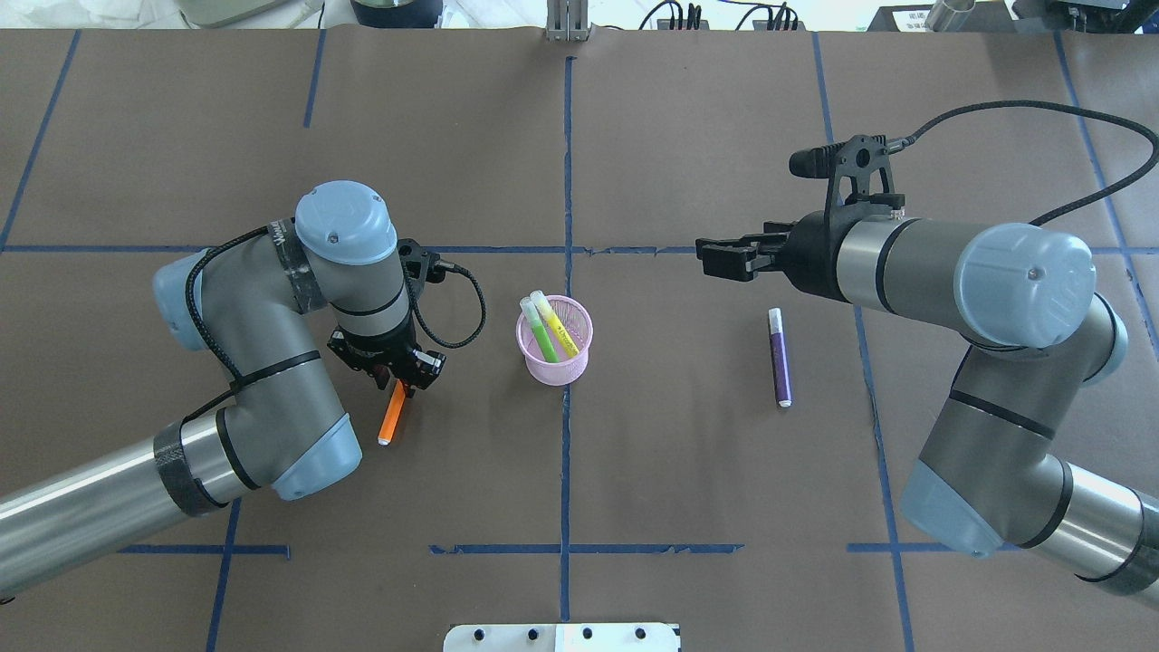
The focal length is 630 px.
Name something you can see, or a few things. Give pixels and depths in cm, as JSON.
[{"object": "purple highlighter pen", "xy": [780, 362], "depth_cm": 83.4}, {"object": "steel cup", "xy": [945, 15], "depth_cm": 107.5}, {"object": "aluminium frame post", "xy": [568, 21], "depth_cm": 99.2}, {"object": "blue saucepan with lid", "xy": [373, 14], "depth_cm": 110.7}]
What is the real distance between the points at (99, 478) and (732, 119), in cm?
89.2
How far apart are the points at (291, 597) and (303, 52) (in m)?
0.813
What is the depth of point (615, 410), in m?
0.819
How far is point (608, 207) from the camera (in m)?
0.926
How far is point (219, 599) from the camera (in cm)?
73.4
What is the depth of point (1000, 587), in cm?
74.7
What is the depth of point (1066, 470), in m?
0.465
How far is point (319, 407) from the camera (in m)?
0.530
